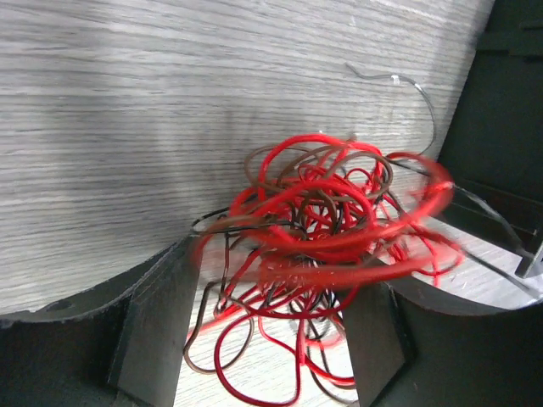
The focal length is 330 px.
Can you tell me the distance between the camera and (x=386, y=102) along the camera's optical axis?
0.185 metres

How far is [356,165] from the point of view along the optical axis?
18.9 cm

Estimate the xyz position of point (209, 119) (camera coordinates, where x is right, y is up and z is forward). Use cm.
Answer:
(-2.6, 3.5, 13.5)

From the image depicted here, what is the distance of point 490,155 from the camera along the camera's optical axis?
20.1cm

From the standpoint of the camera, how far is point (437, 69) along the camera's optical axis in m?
0.197

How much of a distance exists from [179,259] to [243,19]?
9.4cm

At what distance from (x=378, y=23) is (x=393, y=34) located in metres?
0.013

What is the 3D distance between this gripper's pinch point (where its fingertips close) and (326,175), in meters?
0.044

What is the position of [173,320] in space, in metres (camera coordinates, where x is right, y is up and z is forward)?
(-0.034, -0.039, 0.113)

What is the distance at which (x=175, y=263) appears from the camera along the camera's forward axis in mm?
115

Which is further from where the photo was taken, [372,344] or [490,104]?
[490,104]

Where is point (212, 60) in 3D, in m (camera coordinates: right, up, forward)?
(-0.023, 0.055, 0.127)

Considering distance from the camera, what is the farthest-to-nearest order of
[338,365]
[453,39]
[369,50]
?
[338,365] → [453,39] → [369,50]

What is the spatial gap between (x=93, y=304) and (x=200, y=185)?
76mm

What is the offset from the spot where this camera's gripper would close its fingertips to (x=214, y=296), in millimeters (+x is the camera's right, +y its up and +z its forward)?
(-27, -29, 23)

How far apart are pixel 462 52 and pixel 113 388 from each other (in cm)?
24.3

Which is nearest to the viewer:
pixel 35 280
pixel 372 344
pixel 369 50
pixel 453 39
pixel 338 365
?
pixel 372 344

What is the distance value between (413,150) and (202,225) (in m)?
0.145

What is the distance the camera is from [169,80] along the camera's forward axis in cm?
12.2

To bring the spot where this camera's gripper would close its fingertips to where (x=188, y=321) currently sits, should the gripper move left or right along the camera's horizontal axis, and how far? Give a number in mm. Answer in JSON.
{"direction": "left", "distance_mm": 31}

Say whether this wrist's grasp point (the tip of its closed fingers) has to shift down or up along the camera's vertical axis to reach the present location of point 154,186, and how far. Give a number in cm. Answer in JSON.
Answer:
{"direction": "up", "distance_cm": 2.6}

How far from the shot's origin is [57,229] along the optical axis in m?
0.120

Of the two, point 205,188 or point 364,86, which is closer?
point 205,188

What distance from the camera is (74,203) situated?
0.120 m

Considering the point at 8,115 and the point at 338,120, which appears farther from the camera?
the point at 338,120

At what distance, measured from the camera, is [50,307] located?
74 millimetres
